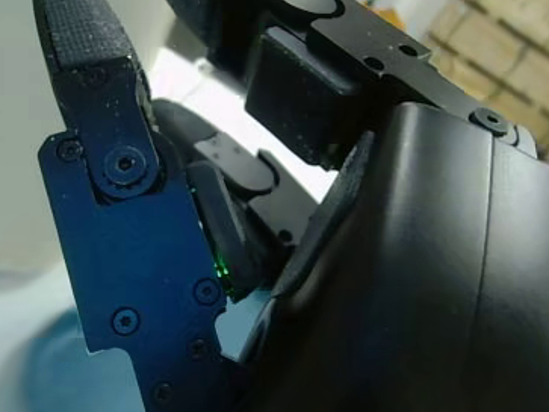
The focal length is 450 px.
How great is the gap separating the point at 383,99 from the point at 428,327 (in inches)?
1.96

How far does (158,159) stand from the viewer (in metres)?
0.075

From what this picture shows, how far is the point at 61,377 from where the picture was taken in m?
0.200

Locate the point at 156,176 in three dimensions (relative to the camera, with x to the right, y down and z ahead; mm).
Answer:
(-20, -5, 74)

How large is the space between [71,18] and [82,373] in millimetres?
174

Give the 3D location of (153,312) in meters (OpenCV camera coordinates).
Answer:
(-0.020, 0.017, 0.072)

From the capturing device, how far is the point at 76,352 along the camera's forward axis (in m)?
0.211

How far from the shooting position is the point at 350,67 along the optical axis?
8.9cm

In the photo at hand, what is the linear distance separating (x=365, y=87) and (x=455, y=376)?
2.21 inches

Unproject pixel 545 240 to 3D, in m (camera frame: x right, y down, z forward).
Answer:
(0.038, 0.005, 0.065)

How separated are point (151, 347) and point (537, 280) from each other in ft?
0.186

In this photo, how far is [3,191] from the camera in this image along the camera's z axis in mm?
189

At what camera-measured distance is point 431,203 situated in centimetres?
6.3

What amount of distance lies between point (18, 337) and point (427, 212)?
205 millimetres

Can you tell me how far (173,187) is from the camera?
0.248 ft

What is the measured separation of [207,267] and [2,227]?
16.7cm

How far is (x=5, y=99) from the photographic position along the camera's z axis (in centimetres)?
16.7

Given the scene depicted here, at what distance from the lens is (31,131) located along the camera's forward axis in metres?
0.177
